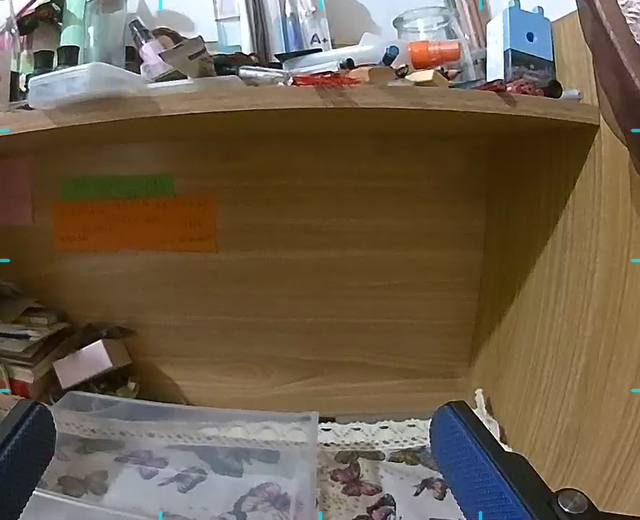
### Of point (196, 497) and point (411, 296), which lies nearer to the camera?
point (196, 497)

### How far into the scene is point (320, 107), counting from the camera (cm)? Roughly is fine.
27

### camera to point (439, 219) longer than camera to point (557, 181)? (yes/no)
yes

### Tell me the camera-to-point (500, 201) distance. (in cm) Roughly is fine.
47

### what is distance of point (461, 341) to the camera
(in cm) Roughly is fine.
54

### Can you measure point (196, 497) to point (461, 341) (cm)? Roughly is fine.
36

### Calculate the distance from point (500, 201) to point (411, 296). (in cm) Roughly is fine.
15

